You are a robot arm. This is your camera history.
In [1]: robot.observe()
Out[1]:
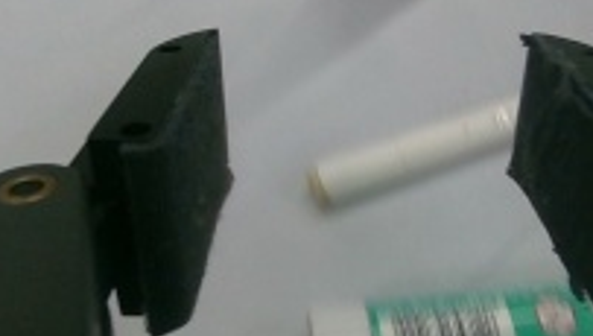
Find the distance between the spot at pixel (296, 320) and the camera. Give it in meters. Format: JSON {"result_m": 0.178}
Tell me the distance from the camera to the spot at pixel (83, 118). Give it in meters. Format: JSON {"result_m": 0.210}
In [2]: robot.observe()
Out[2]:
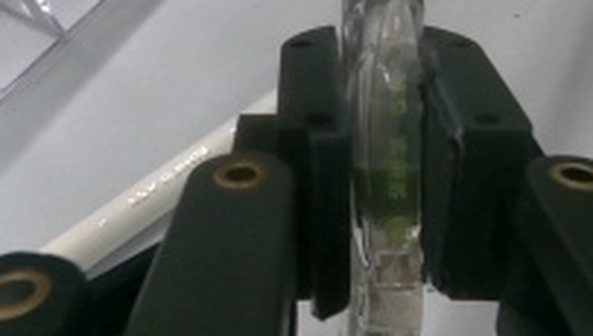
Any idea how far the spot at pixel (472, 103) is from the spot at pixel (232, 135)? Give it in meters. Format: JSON {"result_m": 0.118}
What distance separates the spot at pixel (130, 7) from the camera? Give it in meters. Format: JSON {"result_m": 0.254}
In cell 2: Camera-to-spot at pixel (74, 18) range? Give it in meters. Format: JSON {"result_m": 0.249}
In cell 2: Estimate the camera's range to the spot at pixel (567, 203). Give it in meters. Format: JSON {"result_m": 0.074}
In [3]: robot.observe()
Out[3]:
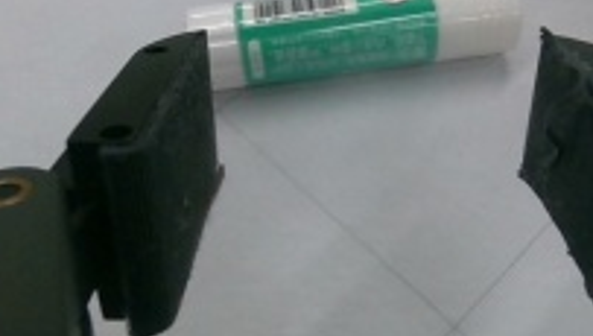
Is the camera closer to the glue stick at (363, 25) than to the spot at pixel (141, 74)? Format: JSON {"result": false}
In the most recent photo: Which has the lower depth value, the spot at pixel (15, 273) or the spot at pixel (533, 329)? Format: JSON {"result": "spot at pixel (15, 273)"}
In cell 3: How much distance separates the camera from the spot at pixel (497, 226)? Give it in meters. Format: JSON {"result_m": 0.166}
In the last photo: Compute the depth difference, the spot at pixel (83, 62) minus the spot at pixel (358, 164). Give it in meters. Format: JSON {"result_m": 0.027}
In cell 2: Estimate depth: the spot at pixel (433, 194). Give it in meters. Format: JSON {"result_m": 0.093}
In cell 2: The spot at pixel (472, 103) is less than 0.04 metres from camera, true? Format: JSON {"result": false}
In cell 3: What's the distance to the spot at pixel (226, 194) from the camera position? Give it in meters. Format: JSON {"result_m": 0.177}
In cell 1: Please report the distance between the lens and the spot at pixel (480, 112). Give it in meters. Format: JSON {"result_m": 0.201}
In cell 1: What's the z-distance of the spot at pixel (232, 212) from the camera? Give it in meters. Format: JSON {"result_m": 0.194}
